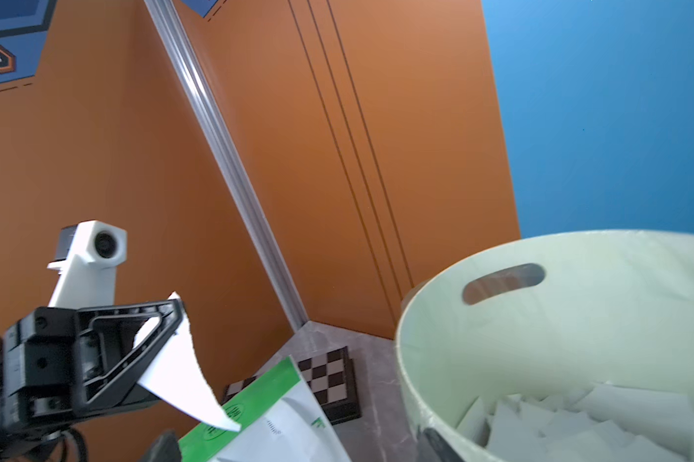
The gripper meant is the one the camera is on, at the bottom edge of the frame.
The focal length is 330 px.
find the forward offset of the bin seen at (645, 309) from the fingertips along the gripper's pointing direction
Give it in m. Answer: Around 0.199 m.
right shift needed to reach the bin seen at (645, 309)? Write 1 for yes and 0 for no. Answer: 1
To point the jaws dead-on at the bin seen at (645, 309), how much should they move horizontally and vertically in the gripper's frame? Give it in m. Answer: Right by 0.325 m, then down by 0.092 m.
